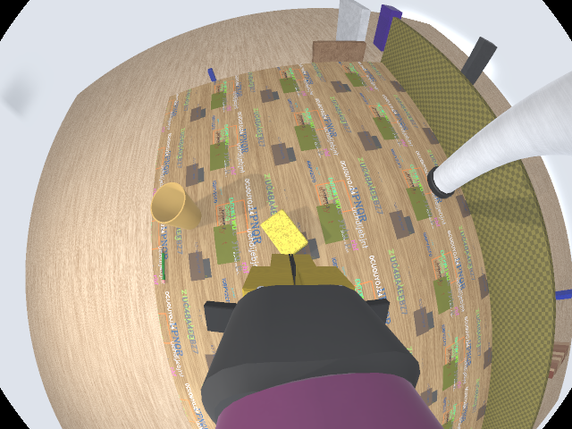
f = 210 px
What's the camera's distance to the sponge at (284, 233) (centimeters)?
40.2 centimeters.
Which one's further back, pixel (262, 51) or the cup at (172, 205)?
Pixel (262, 51).
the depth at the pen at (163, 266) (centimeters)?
41.9 centimeters.
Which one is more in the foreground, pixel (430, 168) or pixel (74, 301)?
Pixel (430, 168).
